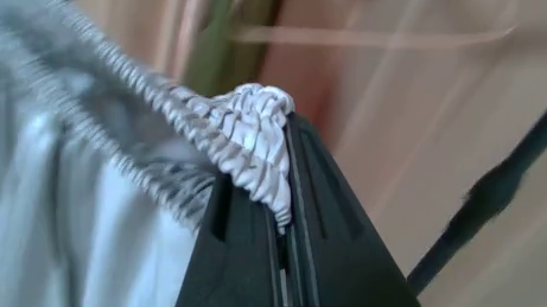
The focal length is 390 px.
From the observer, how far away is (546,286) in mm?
607

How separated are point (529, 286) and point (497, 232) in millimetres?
102

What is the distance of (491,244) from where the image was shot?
0.609m

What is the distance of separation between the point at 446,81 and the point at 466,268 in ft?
1.039

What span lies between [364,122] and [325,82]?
0.281ft

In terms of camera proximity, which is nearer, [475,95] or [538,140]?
[538,140]

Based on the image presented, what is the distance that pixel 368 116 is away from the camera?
59.3 centimetres

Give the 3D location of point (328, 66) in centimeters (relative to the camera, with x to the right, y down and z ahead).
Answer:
(8.1, -13.1, 58.8)

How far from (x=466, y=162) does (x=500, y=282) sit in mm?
221

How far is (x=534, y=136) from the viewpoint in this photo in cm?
35.3

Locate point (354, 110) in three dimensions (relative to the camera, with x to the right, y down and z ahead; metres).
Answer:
(0.121, -0.065, 0.598)

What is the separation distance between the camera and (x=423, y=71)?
0.527 meters

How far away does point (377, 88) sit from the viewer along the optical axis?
1.854ft

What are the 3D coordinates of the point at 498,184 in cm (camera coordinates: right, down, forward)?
(20.8, 2.8, 37.5)

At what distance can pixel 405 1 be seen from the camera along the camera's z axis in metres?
0.496

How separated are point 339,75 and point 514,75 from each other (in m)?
0.217

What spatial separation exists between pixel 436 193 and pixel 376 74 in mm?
204

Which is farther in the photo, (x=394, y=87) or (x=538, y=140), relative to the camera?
(x=394, y=87)

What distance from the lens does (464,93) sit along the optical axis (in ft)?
1.692

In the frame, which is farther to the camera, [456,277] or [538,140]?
[456,277]

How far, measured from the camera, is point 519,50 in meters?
0.466
